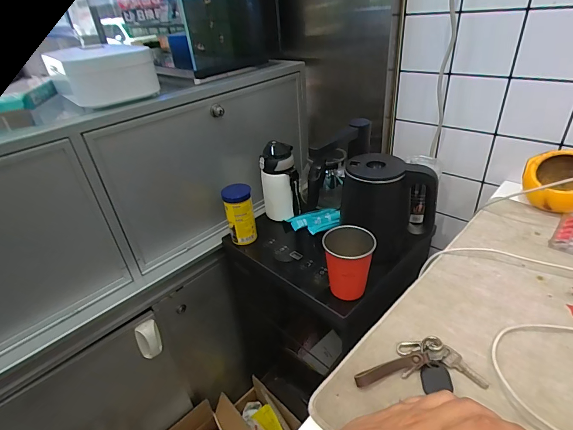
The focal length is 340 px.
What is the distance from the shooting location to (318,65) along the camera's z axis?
77.0 cm

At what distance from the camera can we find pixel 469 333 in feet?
1.20

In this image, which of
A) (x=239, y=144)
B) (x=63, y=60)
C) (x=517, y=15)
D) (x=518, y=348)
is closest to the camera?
(x=518, y=348)

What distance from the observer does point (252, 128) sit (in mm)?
738

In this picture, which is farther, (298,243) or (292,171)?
(298,243)

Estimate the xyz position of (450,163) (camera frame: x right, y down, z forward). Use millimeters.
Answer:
(345, -108, 706)

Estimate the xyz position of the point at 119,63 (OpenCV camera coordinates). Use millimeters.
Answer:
(-257, -234, 519)

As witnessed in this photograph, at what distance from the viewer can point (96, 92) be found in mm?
520

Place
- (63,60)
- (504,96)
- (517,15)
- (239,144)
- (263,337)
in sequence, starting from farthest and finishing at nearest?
(263,337), (239,144), (504,96), (517,15), (63,60)

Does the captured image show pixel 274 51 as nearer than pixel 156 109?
No

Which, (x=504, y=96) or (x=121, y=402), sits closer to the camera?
(x=504, y=96)

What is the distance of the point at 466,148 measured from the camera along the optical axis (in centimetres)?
67.4

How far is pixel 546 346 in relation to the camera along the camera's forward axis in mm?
346

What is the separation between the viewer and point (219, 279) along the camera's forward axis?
0.80 metres

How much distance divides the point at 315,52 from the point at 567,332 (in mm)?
676

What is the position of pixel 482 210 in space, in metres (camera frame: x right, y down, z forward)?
(0.327, -0.007, 0.561)

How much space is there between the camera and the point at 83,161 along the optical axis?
1.649ft

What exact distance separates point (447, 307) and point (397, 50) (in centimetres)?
52.3

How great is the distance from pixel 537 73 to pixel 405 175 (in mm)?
268

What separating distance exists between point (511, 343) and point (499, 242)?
18.3 centimetres

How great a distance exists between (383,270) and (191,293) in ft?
1.43

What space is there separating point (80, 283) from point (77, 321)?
0.10 metres

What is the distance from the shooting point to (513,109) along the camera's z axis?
59.1 cm
